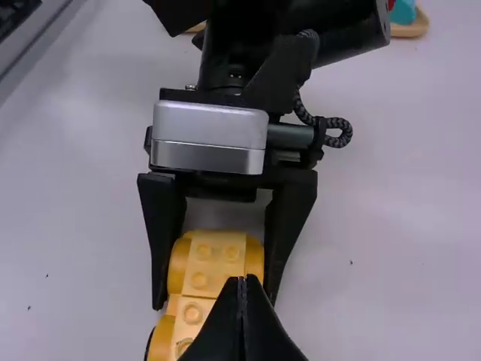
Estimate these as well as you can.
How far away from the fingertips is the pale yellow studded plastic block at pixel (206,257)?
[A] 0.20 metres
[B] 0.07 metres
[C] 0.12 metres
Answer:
B
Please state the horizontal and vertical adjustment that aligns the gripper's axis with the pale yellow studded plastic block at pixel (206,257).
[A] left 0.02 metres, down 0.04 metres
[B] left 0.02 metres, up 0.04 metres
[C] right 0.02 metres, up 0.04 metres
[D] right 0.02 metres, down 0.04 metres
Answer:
A
